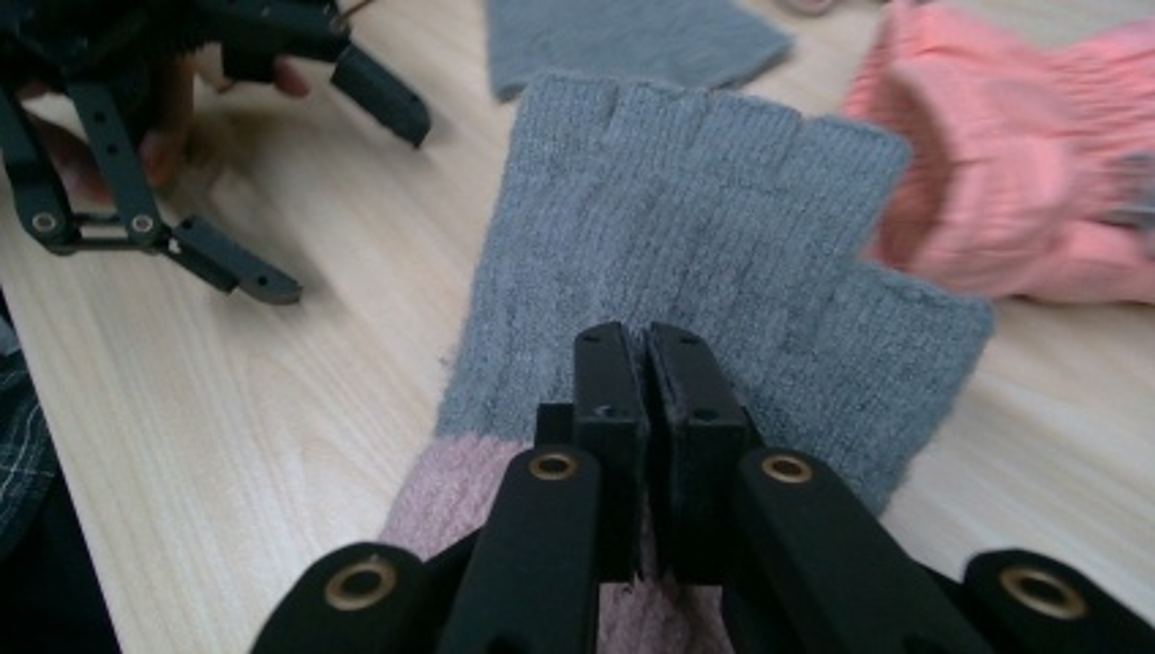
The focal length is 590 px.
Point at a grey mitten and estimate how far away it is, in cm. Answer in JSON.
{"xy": [676, 42], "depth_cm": 24.3}
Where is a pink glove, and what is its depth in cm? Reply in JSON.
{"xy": [1025, 121], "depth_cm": 13.7}
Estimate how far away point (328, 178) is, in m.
0.24
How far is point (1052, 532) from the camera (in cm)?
14.2
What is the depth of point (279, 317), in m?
0.21
